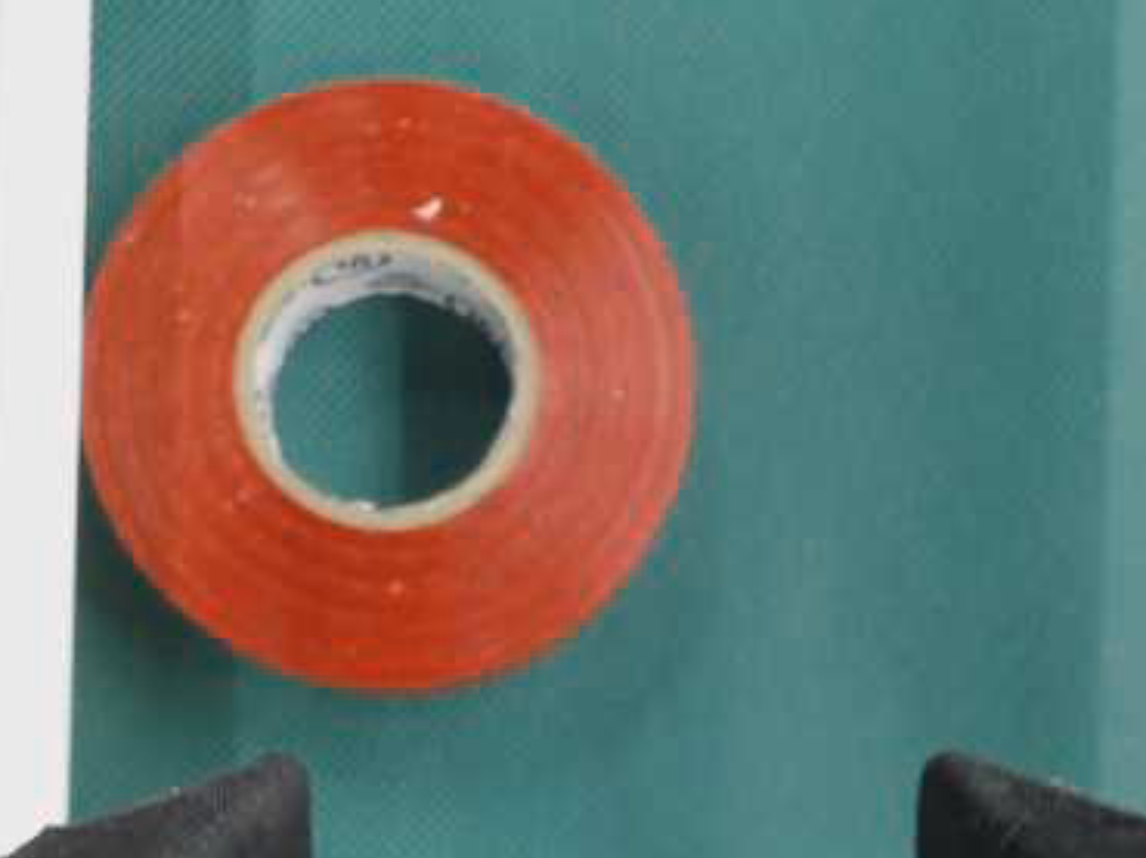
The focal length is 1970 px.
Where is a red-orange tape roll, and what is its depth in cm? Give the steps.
Location: (348, 193)
Edge pixels: (388, 82), (388, 689)
Apparent size = 689 − 82 = 607 px
Actual size ≈ 7.4 cm
Distance = focal length × actual size / apparent size = 1970 × 7.4 / 607 = 24.0 cm
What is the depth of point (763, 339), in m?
0.259
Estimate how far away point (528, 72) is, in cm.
26.0
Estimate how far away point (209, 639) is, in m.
0.253
